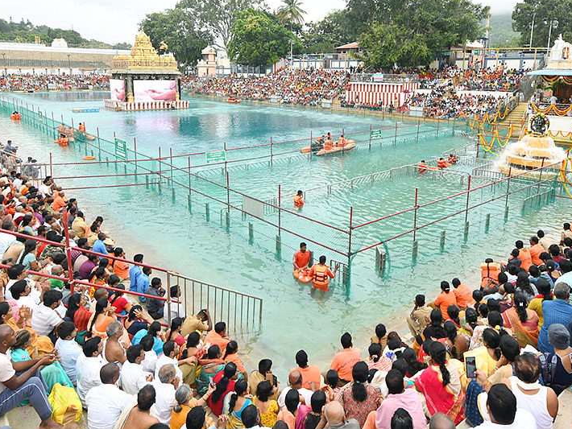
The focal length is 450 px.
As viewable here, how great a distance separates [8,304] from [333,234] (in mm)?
9968

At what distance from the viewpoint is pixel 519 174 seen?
703 inches

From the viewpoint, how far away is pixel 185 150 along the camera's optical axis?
2866 cm

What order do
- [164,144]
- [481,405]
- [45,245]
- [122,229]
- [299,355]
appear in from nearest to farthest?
[481,405] < [299,355] < [45,245] < [122,229] < [164,144]

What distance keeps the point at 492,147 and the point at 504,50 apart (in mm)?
30331

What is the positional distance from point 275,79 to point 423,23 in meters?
25.0

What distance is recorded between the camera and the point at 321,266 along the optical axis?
11.0 meters

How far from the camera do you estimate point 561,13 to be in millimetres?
48400

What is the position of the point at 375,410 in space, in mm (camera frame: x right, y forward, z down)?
(931, 4875, 1984)

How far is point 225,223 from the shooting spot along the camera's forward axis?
1536 centimetres

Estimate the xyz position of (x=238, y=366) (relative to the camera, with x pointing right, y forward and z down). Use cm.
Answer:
(-69, 688, 217)

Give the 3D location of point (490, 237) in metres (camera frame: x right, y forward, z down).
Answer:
(6.43, 14.18, 0.66)

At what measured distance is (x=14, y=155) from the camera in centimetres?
2042

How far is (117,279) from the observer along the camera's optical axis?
28.1 ft

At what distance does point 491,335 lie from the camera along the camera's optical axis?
17.1 feet

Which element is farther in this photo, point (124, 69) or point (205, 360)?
point (124, 69)

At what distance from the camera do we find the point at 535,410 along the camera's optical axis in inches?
158

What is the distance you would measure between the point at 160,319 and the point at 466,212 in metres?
9.54

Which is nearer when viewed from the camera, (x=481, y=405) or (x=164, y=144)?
(x=481, y=405)

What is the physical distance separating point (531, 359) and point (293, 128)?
1387 inches

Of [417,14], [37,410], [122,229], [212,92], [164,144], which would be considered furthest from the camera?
[212,92]

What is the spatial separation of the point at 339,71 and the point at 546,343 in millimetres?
57167

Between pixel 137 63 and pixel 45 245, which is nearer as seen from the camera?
pixel 45 245
